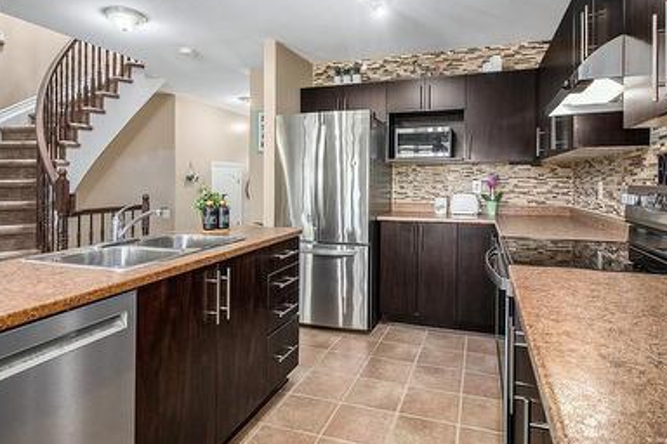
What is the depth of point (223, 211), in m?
2.557
